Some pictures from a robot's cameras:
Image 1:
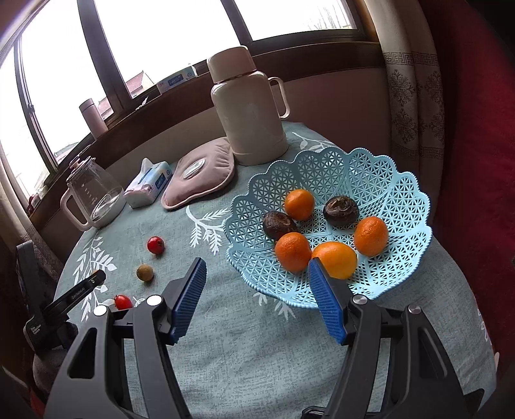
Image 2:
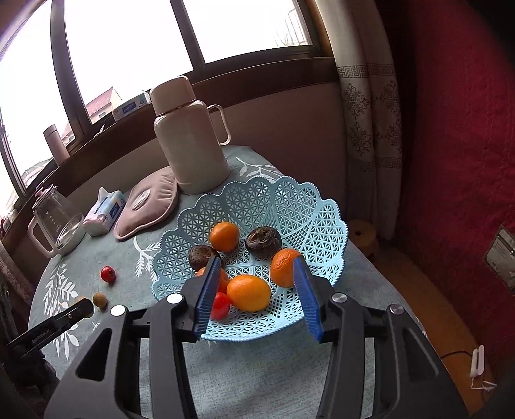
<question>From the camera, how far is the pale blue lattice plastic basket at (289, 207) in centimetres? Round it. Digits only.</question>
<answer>26</answer>
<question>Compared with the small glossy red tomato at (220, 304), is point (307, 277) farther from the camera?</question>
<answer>nope</answer>
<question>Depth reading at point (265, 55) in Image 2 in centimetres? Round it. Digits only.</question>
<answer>61</answer>
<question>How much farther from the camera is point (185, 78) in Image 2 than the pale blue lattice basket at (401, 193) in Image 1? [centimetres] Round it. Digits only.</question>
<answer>13</answer>
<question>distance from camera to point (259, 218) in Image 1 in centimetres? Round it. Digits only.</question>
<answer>25</answer>
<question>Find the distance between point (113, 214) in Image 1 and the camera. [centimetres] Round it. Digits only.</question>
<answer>47</answer>
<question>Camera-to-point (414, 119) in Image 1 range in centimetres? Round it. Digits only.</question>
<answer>51</answer>
